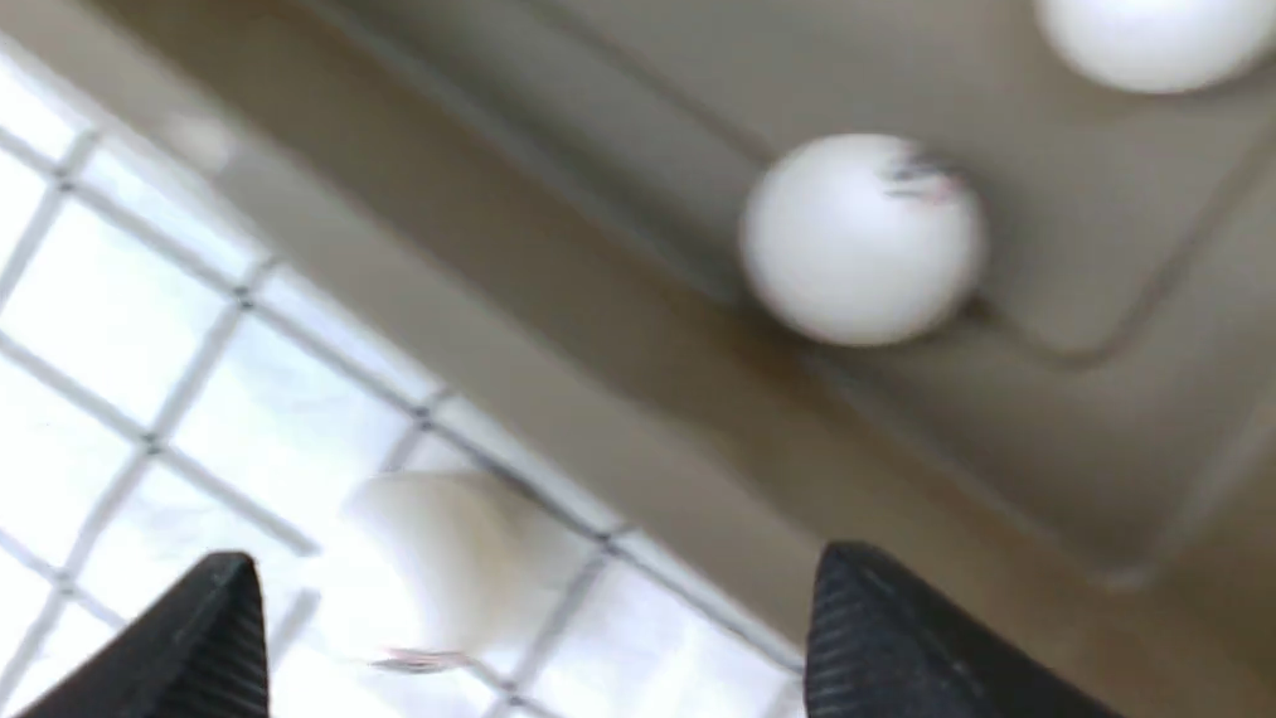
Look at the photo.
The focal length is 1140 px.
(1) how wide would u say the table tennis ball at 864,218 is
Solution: 45 mm
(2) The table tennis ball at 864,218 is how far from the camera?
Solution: 208 mm
